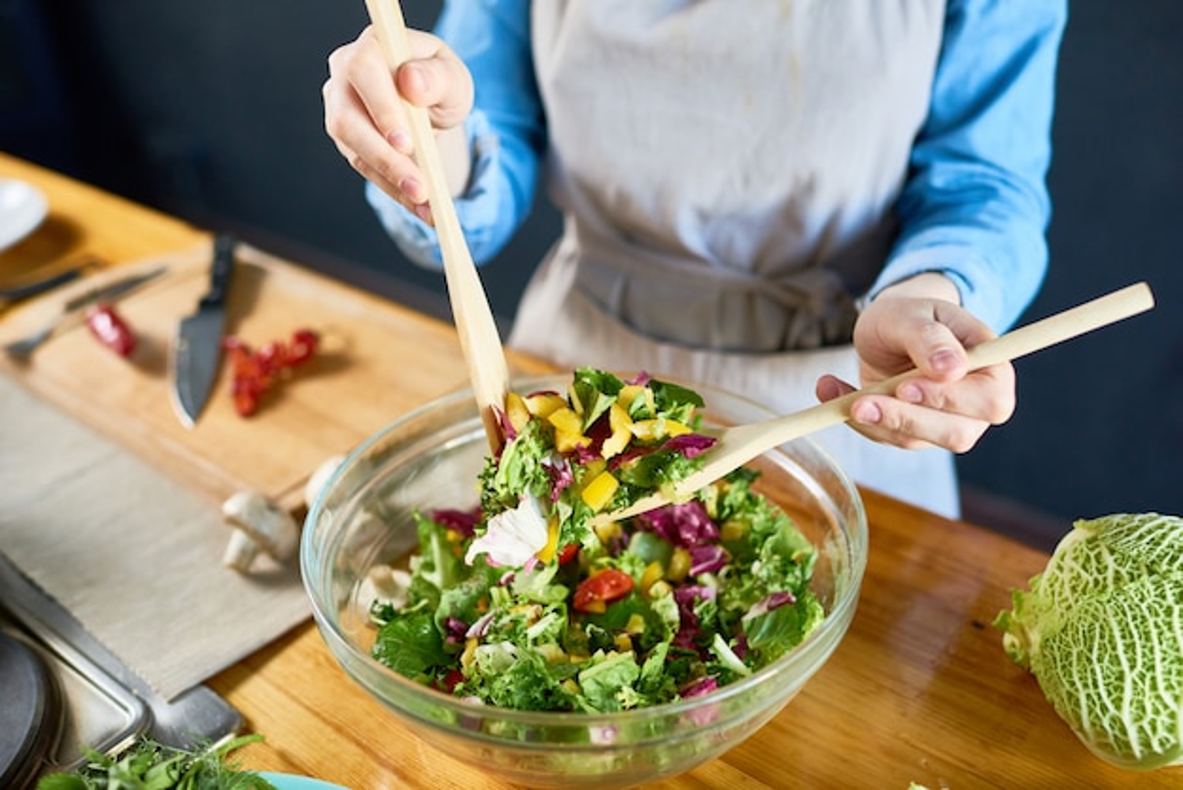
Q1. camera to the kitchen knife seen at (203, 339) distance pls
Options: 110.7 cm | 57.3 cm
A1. 110.7 cm

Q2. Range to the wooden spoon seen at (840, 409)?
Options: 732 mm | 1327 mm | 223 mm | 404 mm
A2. 732 mm

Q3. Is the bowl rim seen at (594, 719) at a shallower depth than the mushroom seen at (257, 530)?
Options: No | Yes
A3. Yes

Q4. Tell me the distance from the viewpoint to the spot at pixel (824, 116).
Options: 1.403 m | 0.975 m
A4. 0.975 m

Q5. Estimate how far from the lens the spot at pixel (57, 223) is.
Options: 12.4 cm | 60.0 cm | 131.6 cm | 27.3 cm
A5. 131.6 cm

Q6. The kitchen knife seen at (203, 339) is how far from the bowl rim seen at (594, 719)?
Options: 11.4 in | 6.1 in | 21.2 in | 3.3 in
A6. 21.2 in

